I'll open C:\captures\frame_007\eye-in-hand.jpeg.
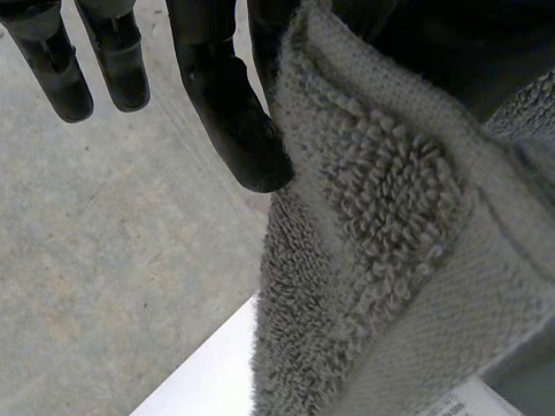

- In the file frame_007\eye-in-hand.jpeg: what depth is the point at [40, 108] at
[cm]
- I'd estimate 58.9 cm.
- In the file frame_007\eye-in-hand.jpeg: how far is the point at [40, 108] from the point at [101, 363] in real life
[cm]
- About 34.8 cm apart.
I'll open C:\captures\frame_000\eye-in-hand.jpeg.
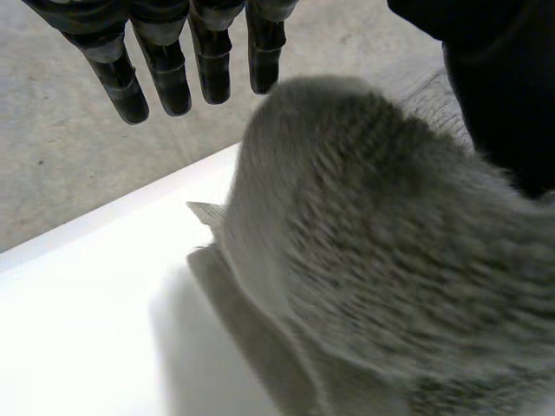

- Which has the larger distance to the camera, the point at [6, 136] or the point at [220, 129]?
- The point at [220, 129] is more distant.
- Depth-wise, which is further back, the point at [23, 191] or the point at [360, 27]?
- The point at [360, 27] is more distant.
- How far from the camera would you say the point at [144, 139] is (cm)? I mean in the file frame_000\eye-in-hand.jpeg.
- It's about 58.3 cm away.
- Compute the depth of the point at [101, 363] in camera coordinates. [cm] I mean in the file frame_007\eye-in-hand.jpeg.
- It's about 58.5 cm away.
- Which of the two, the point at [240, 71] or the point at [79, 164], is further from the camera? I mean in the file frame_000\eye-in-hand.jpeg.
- It would be the point at [240, 71].
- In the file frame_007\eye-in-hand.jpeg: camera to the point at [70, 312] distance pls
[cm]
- 57.4 cm from the camera.
